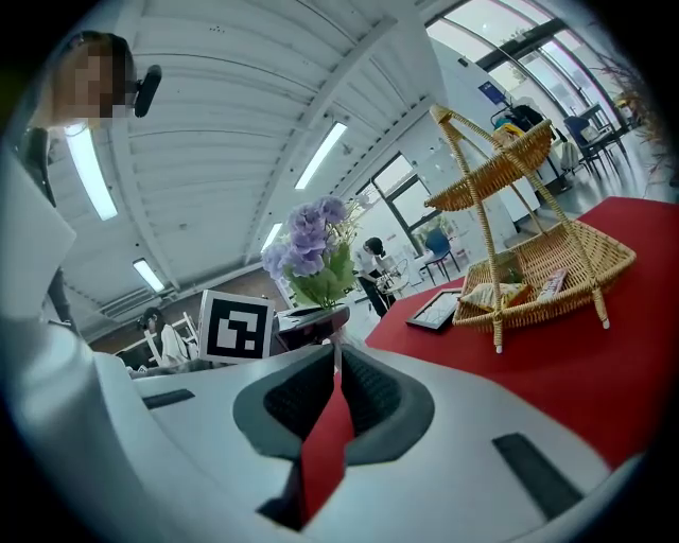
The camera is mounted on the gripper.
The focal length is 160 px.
The camera depth at point (193, 291) is 10.0 feet.
In this photo, of point (454, 277) and point (328, 172), the more distant one is point (328, 172).
The estimated depth of point (212, 250) from the camera is 9.7 feet.
Point (240, 221) has a depth from the camera of 9.1 feet.
Between point (343, 177) and point (201, 216), the one lying at greater depth is point (343, 177).
The 3D distance between point (212, 250) and point (193, 291) comes to 3.9 feet.
